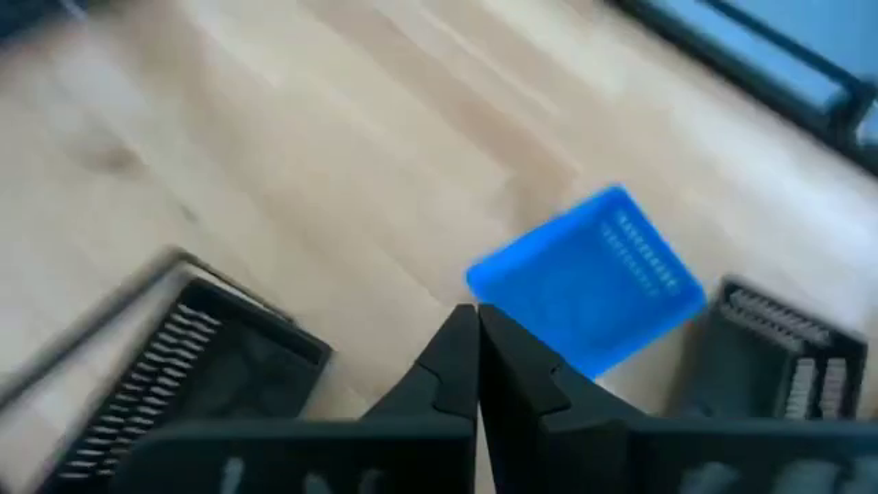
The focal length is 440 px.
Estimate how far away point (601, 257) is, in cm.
40.0
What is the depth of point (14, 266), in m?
0.385
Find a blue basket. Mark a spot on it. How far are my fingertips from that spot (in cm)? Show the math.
Where the fingertips would meet: pixel (482, 323), depth ≈ 10.9 cm
Blue basket: pixel (590, 280), depth ≈ 39.3 cm
Ahead = object depth - fingertip depth = 39.3 - 10.9 = 28.4 cm
Right of the fingertips ≈ 12.4 cm
Down from the fingertips ≈ 1.0 cm
Distance = √(ahead² + right² + down²) = √(28.4² + 12.4² + 1.0²) = 31.0 cm
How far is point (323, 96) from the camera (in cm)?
45.3
